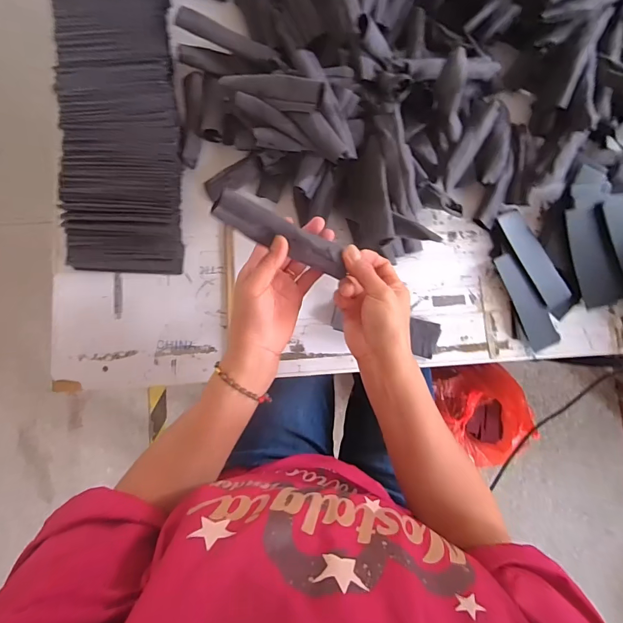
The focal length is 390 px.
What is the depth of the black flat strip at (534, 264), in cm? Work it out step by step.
Opposite edges: (502, 212), (566, 311)
True size ~ 17.8 cm
Apparent size = sqrt((566 - 502)**2 + (311 - 212)**2) = 118 px
Depth = focal length * true size / apparent size = 390 * 17.8 / 118 = 58.8 cm
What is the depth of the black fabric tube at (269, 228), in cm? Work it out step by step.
Opposite edges: (216, 199), (345, 271)
True size ~ 15.0 cm
Apparent size = sqrt((345 - 216)**2 + (271 - 199)**2) = 148 px
Depth = focal length * true size / apparent size = 390 * 15.0 / 148 = 39.5 cm
